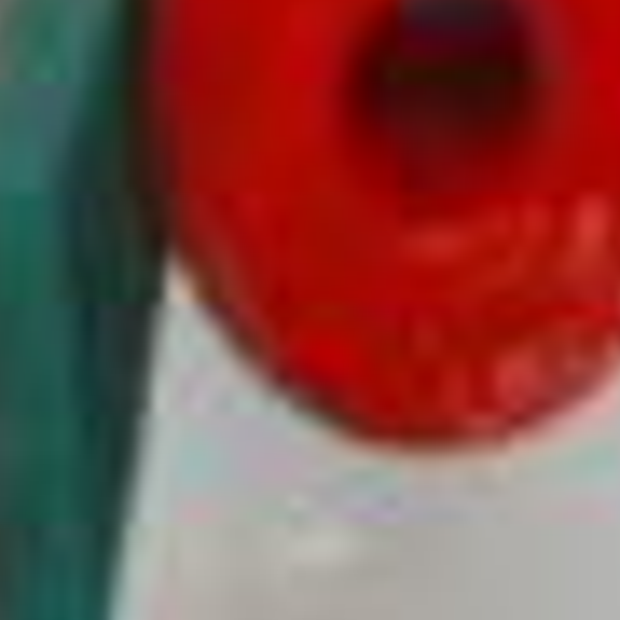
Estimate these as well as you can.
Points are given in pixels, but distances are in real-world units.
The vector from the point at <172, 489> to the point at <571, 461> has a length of 11 cm.
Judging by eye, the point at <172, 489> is 28 cm from the camera.
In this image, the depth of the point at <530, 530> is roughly 28 cm.
